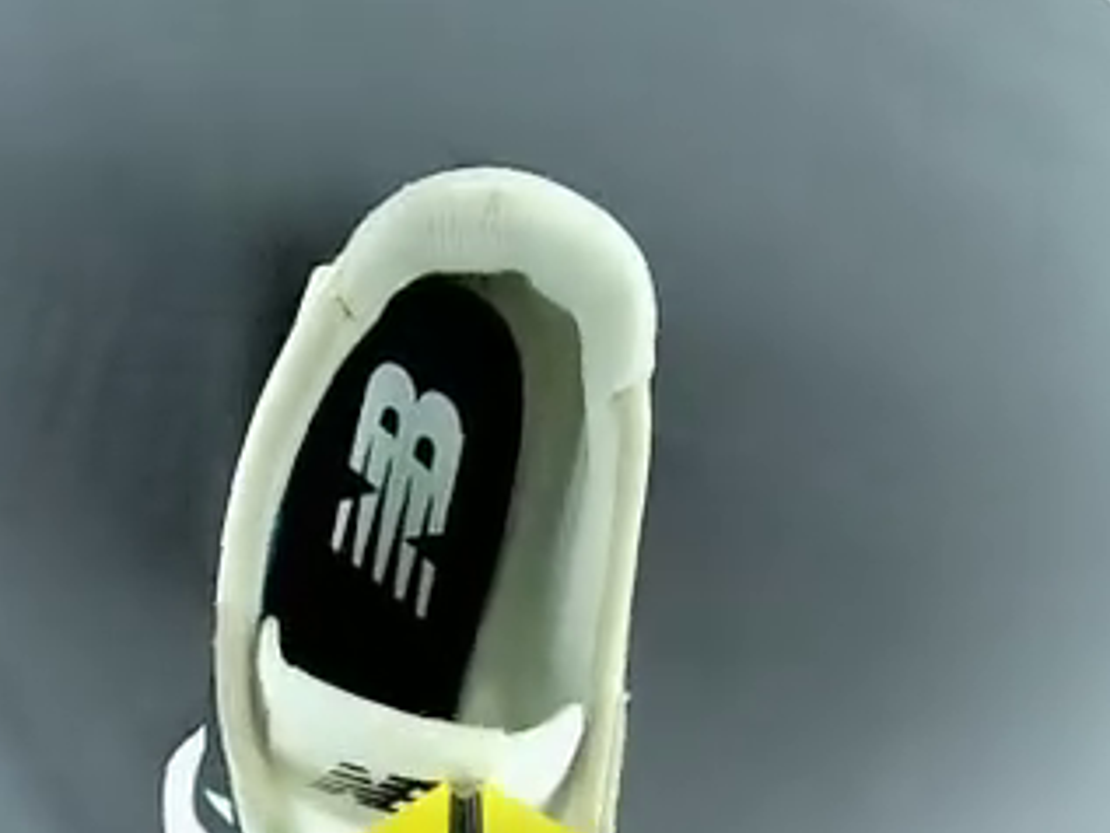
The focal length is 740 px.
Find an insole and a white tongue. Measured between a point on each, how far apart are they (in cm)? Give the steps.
Insole: pixel (400, 474), depth ≈ 17.1 cm
White tongue: pixel (323, 726), depth ≈ 11.7 cm
Gap across the image ≈ 4.4 cm
Depth gap = 17.1 - 11.7 = 5.4 cm
Straight-line distance = √(gap across the image² + depth gap²) = √(4.4² + 5.4²) = 7.0 cm
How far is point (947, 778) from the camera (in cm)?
25.1
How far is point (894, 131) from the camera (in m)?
0.224
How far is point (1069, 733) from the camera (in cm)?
26.3
